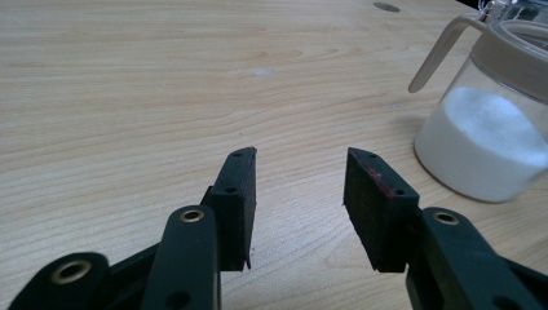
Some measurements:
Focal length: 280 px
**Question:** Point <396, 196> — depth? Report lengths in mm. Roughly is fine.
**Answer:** 71 millimeters

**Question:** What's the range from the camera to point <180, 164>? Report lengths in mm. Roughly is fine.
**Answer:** 174 millimeters

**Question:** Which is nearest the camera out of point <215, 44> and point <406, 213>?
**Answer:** point <406, 213>

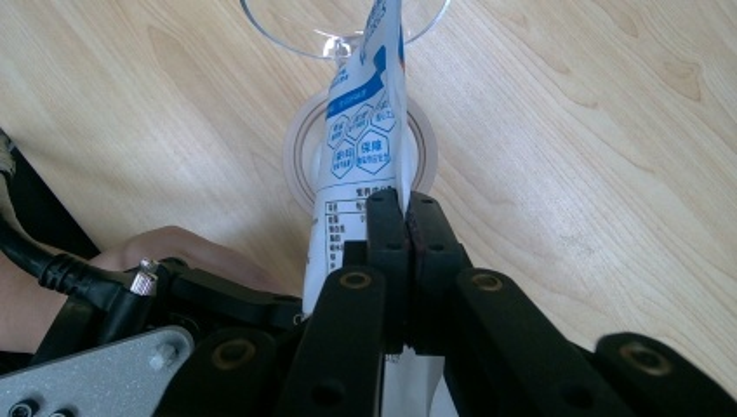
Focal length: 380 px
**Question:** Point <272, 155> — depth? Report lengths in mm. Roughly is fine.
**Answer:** 285 millimeters

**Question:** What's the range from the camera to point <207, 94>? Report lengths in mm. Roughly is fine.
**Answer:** 286 millimeters

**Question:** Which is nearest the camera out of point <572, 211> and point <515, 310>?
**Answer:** point <515, 310>

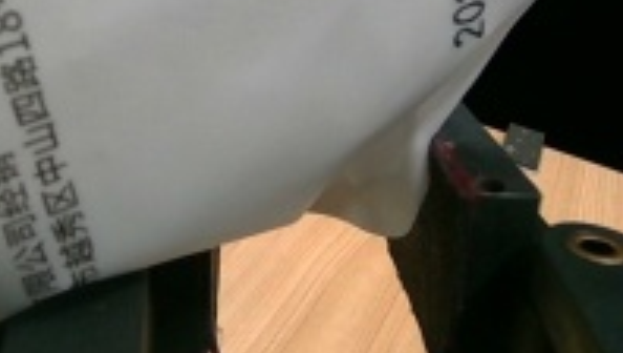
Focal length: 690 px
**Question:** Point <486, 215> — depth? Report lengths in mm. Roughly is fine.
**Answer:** 75 millimeters

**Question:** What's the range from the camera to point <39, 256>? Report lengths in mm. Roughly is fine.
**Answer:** 60 millimeters

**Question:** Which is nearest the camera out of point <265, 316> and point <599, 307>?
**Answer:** point <599, 307>

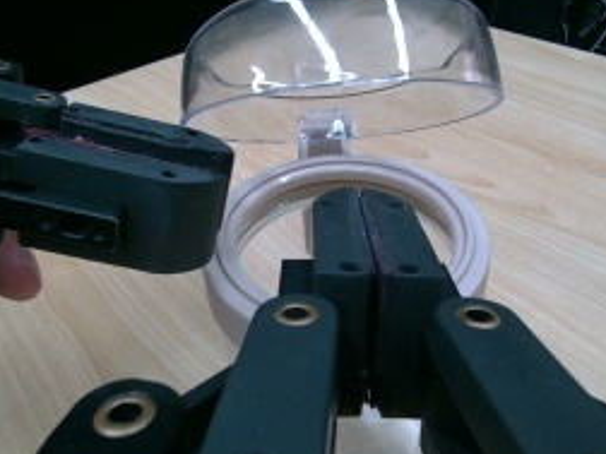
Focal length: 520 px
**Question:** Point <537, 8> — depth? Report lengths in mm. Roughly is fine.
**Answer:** 1330 millimeters

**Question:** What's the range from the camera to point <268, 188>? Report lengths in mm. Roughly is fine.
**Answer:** 165 millimeters

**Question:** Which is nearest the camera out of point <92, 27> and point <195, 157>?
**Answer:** point <195, 157>

